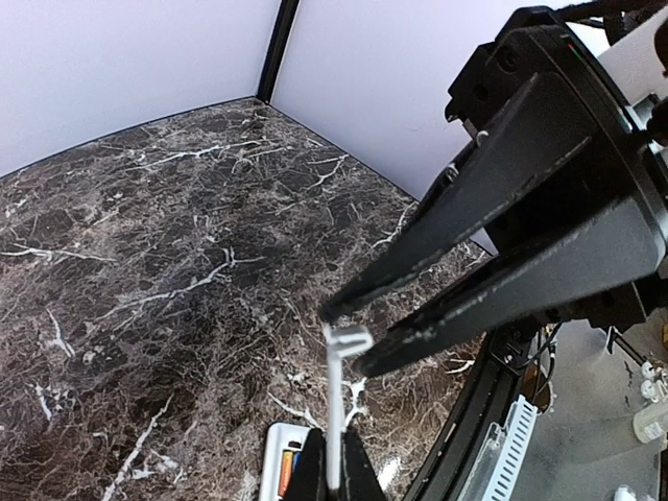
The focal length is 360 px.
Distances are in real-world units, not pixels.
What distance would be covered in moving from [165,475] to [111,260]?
0.261 meters

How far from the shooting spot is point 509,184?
0.223ft

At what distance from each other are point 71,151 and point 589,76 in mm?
674

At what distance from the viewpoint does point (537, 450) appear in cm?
37.2

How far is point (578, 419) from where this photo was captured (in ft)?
1.392

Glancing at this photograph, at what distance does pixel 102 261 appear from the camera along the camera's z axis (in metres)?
0.382

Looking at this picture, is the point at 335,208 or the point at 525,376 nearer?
the point at 525,376

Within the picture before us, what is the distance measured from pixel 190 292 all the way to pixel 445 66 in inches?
23.82

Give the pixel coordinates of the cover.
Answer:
(334, 401)

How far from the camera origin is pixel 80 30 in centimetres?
40.1

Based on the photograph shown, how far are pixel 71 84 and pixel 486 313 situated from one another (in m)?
0.661

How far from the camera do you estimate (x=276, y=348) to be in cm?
38.5

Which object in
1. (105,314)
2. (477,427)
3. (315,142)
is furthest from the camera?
(315,142)

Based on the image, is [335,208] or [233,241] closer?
[233,241]

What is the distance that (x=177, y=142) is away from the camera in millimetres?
593

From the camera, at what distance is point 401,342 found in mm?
70

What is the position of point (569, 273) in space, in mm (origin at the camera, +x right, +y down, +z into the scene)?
(52, 5, 64)

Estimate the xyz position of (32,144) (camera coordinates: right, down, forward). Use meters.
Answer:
(-0.493, -0.181, 0.445)

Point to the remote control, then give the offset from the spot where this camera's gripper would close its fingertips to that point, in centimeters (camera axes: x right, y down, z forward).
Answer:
(273,459), offset (-4.8, 13.2, 19.0)
